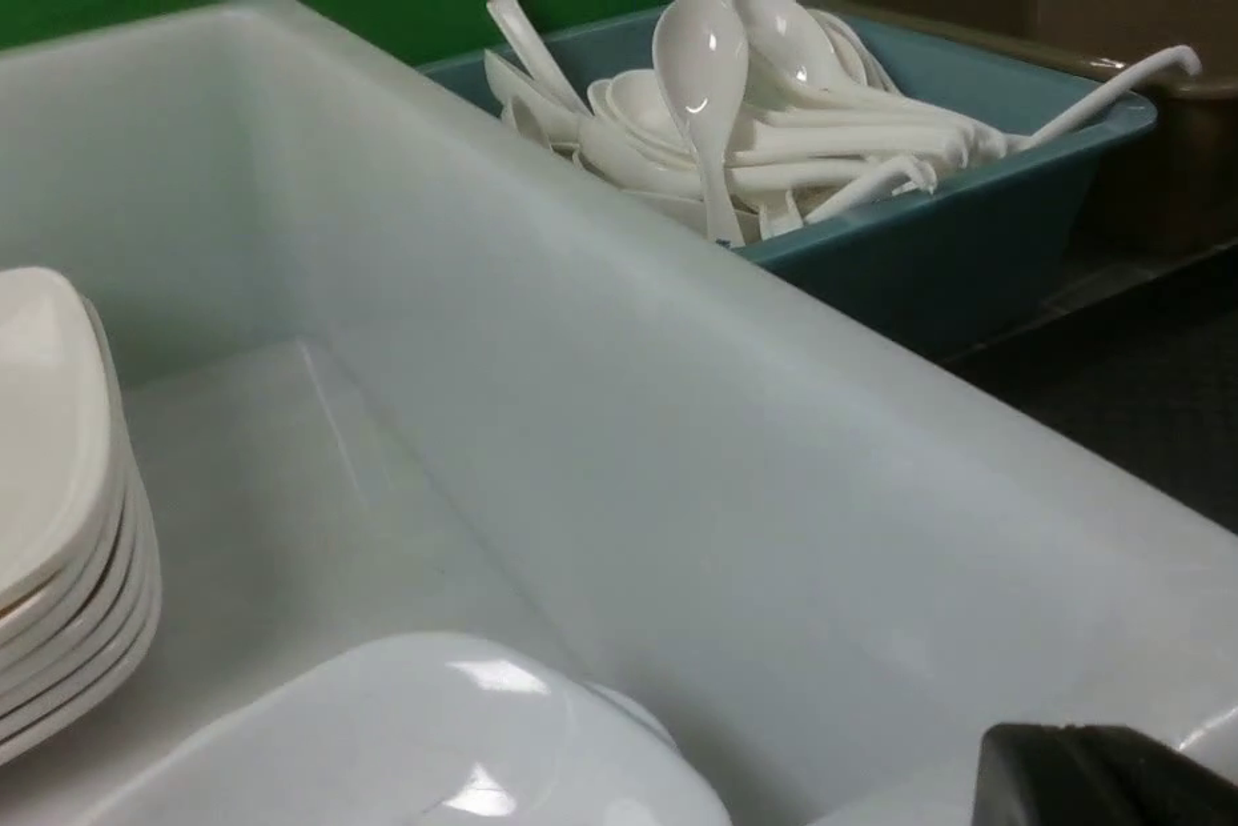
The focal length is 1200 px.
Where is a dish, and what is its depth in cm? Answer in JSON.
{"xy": [389, 814], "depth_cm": 28.0}
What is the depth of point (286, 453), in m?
0.501
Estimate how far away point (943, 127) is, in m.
0.474
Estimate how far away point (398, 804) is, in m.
0.280
